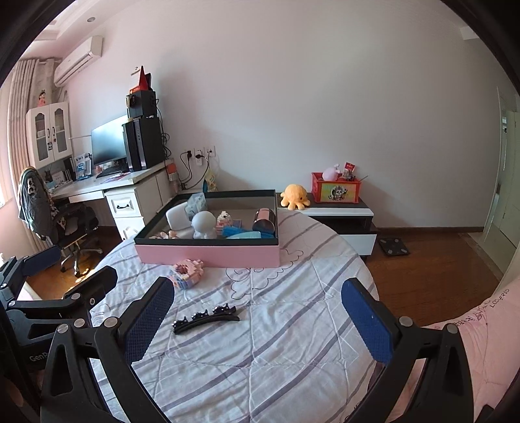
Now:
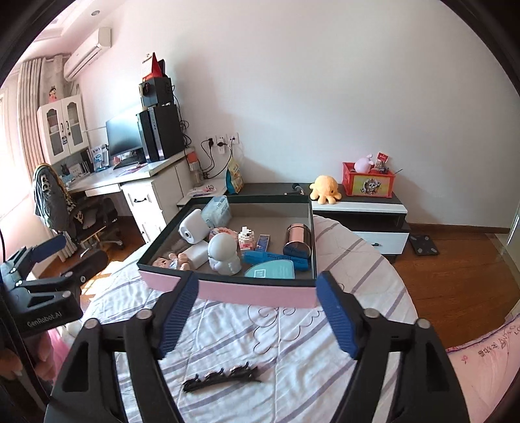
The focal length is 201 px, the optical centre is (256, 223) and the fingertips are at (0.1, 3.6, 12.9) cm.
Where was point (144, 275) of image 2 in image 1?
[139, 249]
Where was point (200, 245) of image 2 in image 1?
[183, 230]
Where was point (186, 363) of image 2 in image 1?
[175, 311]
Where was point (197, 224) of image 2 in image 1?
[181, 215]
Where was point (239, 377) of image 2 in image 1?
[220, 316]
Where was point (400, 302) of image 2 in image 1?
[353, 262]
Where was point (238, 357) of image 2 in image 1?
[219, 303]
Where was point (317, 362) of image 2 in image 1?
[284, 303]
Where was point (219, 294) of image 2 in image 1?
[203, 257]
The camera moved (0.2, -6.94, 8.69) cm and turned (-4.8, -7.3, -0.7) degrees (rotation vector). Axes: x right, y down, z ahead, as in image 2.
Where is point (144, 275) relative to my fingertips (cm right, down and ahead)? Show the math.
Same point in image 1: (139, 249)
Lens distortion: too large to triangulate
Estimated depth ≈ 29.4 cm
Right of the camera ≈ -19.0 cm
Down from the camera ≈ 8.9 cm
From the fingertips = (right, down, depth) − fingertips = (-19.0, 8.9, 29.4) − (0.1, 3.6, 12.9) = (-19.1, 5.3, 16.5) cm
Between the fingers? no
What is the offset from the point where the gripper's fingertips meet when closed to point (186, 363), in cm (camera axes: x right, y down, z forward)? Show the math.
Same point in image 1: (175, 311)
Lens distortion: too large to triangulate
Estimated depth ≈ 19.7 cm
Right of the camera ≈ -8.9 cm
Down from the camera ≈ 17.7 cm
From the fingertips = (right, down, depth) − fingertips = (-8.9, 17.7, 19.7) − (0.1, 3.6, 12.9) = (-9.0, 14.1, 6.8) cm
Between the fingers? no
